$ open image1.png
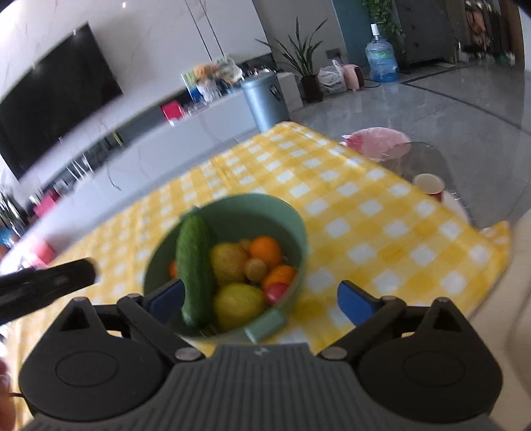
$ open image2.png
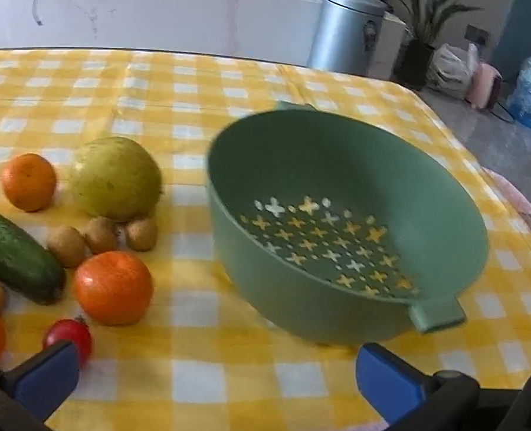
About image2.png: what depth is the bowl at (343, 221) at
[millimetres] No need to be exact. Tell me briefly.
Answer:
Looks like 375 mm.
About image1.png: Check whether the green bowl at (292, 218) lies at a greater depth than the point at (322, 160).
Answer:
No.
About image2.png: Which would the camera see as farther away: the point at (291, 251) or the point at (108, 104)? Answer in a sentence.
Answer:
The point at (108, 104) is further away.
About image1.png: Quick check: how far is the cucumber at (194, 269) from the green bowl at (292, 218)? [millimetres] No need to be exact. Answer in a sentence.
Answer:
I get 118 mm.
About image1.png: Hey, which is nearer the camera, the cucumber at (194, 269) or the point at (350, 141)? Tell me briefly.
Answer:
Should be the cucumber at (194, 269).
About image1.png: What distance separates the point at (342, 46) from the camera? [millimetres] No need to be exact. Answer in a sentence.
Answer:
The point at (342, 46) sits about 1808 mm away.
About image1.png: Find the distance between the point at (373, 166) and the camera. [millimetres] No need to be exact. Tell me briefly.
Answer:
Somewhere near 396 mm.
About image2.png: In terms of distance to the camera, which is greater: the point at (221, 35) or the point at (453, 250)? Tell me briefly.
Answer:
Looks like the point at (221, 35).
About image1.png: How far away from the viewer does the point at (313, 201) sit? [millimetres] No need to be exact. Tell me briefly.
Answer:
Roughly 382 mm from the viewpoint.
